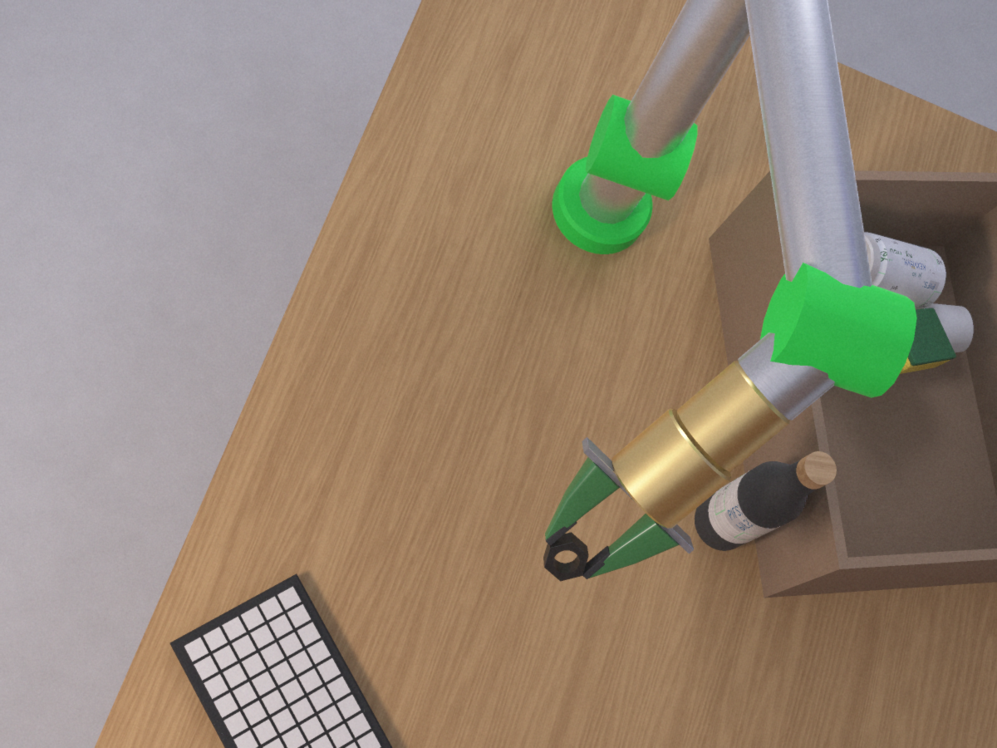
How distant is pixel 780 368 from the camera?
978 millimetres

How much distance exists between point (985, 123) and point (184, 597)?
178.6 cm

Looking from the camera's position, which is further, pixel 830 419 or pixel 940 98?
pixel 940 98

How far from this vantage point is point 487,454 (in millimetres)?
1334

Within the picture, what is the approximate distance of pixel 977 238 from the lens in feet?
4.815

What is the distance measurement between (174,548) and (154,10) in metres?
0.866

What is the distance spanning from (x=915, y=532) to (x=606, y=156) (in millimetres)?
527

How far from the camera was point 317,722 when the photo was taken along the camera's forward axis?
1.201 m

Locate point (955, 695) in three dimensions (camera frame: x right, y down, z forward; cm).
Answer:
(47.2, 33.2, 136.4)

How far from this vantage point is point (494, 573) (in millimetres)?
1298

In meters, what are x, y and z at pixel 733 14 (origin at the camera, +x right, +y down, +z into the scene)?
(0.194, -0.297, 1.092)

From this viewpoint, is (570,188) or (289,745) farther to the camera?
(570,188)

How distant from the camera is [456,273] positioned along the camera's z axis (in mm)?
1389

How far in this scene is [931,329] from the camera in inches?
53.85

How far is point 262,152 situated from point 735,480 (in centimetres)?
108.4

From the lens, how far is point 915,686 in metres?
1.357

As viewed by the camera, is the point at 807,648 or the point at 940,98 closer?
the point at 807,648
